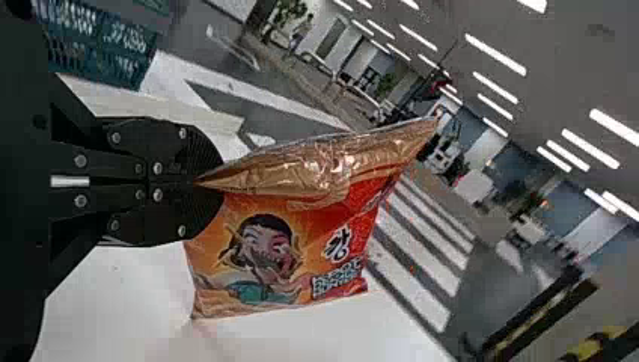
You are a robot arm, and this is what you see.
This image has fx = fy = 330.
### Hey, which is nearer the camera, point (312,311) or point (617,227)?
point (312,311)

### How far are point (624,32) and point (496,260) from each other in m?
3.52 m

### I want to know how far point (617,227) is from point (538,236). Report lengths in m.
6.43 m

